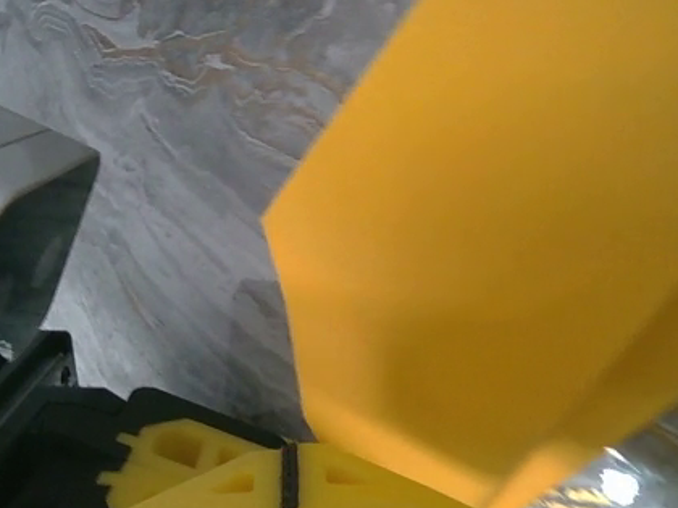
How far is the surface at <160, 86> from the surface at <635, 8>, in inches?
About 5 in
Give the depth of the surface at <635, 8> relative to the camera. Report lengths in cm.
About 8 cm
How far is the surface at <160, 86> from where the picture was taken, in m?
About 0.17 m
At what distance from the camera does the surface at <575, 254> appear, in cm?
About 10 cm
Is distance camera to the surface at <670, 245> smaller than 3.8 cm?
No
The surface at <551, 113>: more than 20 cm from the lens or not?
No
